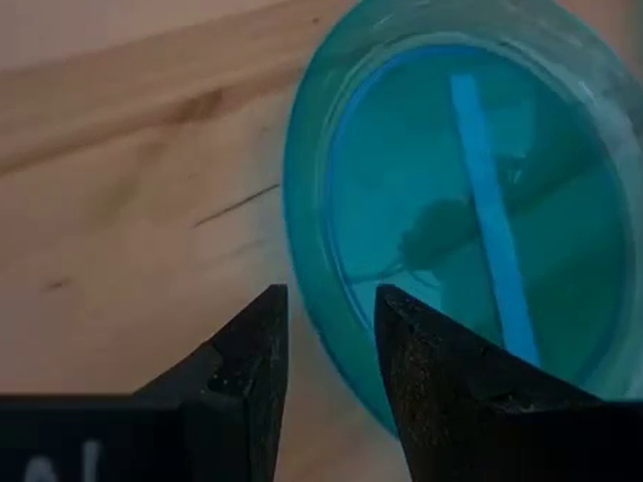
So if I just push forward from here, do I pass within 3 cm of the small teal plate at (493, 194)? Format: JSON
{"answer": false}

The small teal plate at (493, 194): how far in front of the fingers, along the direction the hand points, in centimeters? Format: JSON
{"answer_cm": 5.6}

